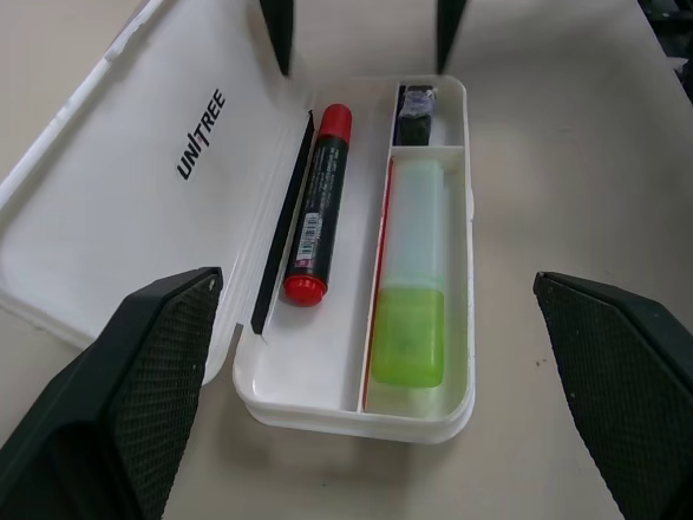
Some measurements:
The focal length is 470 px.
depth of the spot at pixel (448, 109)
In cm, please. 26
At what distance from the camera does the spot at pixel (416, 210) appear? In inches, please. 9
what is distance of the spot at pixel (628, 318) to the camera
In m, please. 0.07
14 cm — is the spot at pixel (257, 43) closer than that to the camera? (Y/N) N.
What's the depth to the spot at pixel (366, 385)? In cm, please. 18
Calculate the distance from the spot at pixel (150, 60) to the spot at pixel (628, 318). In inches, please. 7
